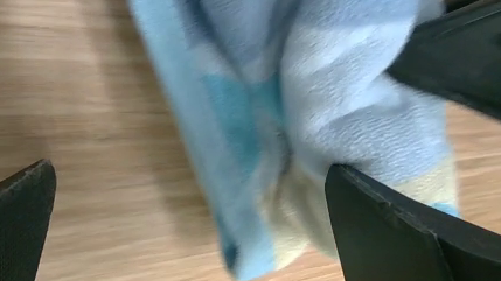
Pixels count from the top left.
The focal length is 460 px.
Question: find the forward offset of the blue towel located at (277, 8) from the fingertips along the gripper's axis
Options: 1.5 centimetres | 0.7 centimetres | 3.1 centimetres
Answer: 3.1 centimetres

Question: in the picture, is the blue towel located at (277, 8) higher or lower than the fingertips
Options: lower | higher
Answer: higher

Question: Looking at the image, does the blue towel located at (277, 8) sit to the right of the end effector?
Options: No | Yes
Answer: Yes

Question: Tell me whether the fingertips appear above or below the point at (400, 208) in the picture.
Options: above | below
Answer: above

